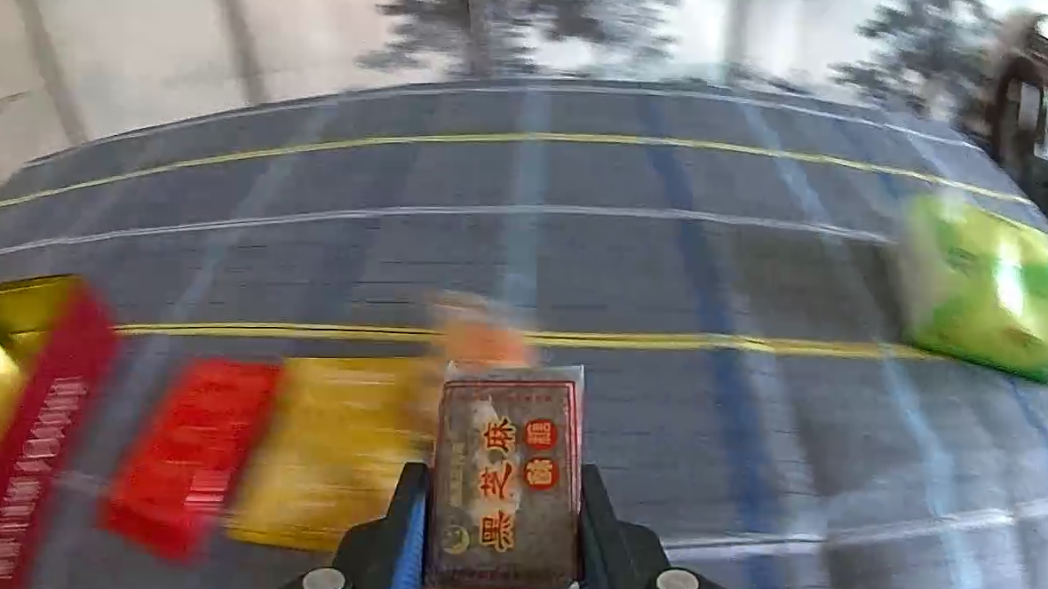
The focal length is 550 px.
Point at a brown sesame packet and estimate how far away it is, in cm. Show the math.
Position in the image: (505, 483)
Opposite edges: (432, 479), (581, 486)
Apparent span = √((581 − 432)² + (486 − 479)²) = 149 px
True span ≈ 3.0 cm
Distance = focal length × true span / apparent span = 550 × 3.0 / 149 = 11.1 cm
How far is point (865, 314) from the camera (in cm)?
26.5
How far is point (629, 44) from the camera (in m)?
0.899
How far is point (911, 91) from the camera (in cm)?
86.0
